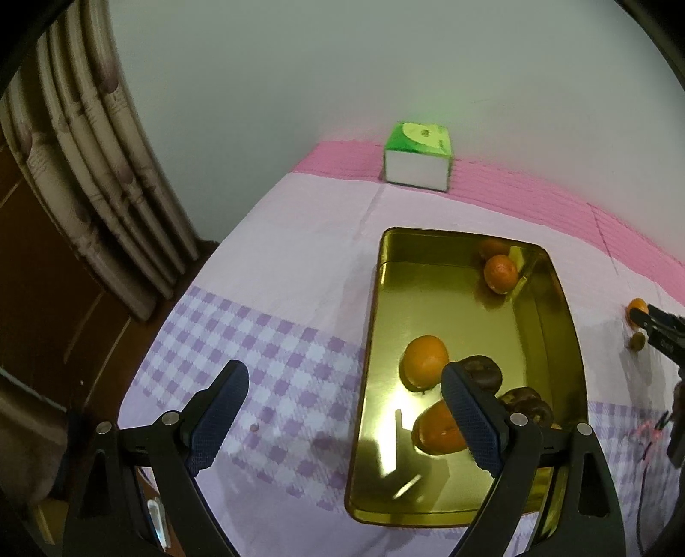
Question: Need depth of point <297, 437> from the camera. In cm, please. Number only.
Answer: 17.9

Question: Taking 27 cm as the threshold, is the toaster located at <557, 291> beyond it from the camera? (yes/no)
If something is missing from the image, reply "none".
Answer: none

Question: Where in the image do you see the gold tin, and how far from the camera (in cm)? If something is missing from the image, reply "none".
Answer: <561, 309>, 17.6 cm

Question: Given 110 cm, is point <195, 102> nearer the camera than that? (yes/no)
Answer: Yes.

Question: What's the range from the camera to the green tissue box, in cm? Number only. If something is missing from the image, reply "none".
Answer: 32.1

